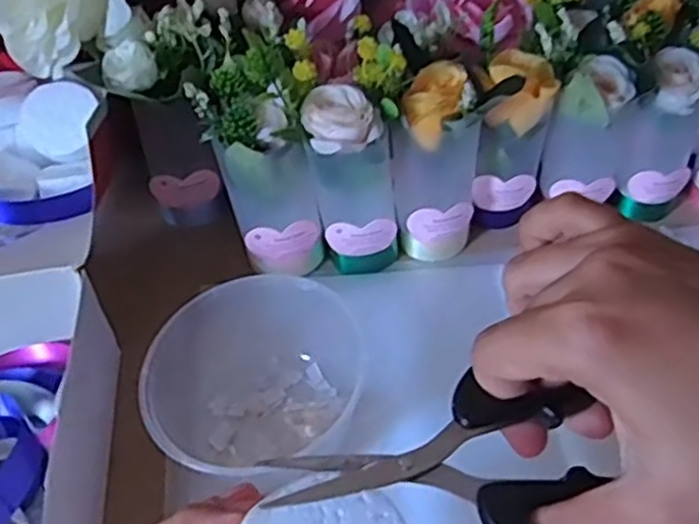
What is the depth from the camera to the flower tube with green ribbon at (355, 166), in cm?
45.4
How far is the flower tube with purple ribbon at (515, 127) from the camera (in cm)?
48.5
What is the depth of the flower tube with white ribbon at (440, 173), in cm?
46.9
